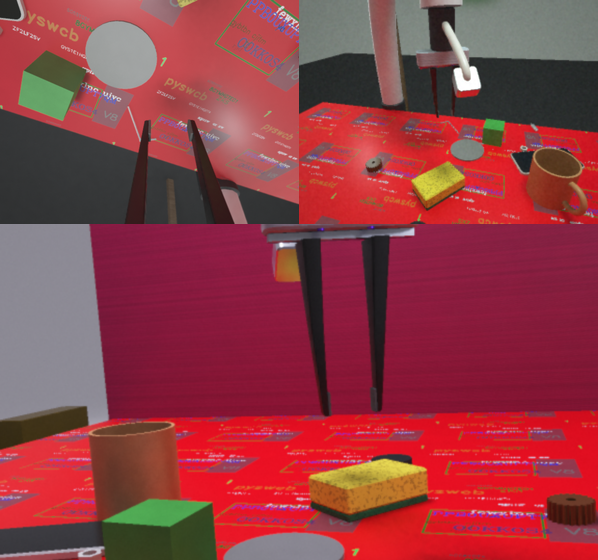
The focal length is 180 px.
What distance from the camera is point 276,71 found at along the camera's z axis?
0.236 m

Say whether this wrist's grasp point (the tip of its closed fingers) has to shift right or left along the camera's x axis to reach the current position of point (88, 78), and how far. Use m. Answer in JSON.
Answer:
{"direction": "left", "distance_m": 0.101}

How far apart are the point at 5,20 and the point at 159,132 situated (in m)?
0.250

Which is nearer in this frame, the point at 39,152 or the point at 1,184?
the point at 39,152

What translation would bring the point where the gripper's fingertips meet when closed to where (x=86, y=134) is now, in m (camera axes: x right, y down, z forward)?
(-0.129, 0.030, 0.167)

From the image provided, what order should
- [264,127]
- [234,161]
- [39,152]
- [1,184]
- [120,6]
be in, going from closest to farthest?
[120,6] < [264,127] < [234,161] < [39,152] < [1,184]

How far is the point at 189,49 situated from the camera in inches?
8.61

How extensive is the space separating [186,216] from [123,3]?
2756 mm

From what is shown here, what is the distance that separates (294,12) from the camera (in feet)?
0.624

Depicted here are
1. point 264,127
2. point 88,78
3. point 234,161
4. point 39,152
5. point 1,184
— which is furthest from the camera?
point 1,184

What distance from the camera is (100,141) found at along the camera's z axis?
143.9cm

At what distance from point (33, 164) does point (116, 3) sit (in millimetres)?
1914

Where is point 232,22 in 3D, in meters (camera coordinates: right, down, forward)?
(0.090, -0.097, 0.198)

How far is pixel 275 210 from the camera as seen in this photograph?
2245 millimetres

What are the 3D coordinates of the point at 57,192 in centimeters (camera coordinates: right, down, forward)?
(-103.6, 91.5, 205.9)

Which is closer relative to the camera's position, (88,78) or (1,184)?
(88,78)

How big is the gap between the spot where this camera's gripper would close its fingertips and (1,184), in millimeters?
2527

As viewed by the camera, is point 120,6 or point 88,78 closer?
point 120,6

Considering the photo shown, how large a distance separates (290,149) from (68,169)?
178.4cm

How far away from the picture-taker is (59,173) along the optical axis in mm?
1776

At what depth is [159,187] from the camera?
75.87 inches

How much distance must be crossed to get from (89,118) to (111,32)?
0.149m

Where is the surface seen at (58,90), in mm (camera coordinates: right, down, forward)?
(-100, -24, 199)

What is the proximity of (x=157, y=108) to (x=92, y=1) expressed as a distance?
159 millimetres

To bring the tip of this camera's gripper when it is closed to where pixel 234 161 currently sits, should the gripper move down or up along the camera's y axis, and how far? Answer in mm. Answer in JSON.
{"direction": "down", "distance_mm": 90}

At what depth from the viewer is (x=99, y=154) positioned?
155.9cm

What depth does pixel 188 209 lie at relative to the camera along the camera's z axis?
7.488 feet
